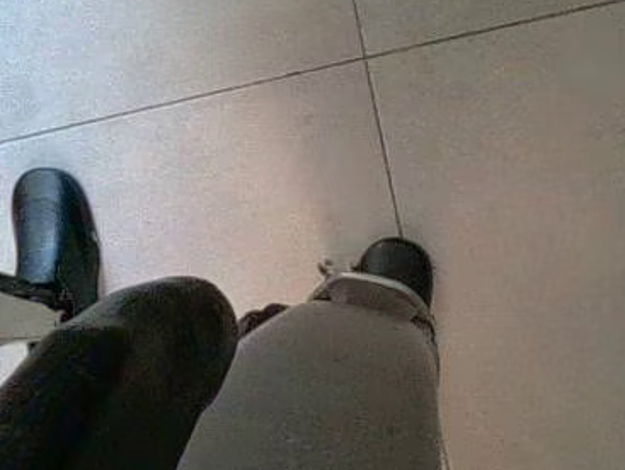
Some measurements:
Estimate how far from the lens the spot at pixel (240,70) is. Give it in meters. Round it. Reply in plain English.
In camera coordinates, the spot at pixel (240,70) has a depth of 0.59m.
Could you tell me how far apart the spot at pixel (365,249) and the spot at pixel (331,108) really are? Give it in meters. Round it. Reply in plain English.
A string stretched from the spot at pixel (365,249) to the spot at pixel (331,108) would measure 0.12m.
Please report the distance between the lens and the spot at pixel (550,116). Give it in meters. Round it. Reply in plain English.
Seen from the camera, the spot at pixel (550,116) lies at a depth of 0.57m.
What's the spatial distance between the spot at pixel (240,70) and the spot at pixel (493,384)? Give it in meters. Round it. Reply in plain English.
Taking depth into account, the spot at pixel (240,70) and the spot at pixel (493,384) are 0.35m apart.
